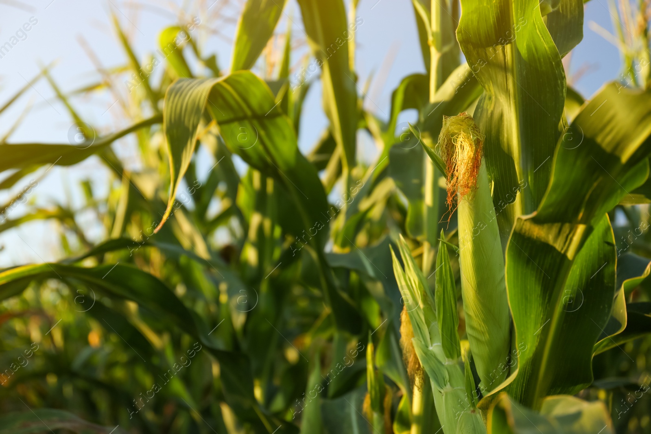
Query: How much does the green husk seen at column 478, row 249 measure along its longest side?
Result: 23.5cm
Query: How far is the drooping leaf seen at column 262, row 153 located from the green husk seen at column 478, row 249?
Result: 36.1cm
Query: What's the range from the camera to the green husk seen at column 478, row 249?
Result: 37.9cm
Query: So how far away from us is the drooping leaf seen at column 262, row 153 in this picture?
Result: 64.3cm
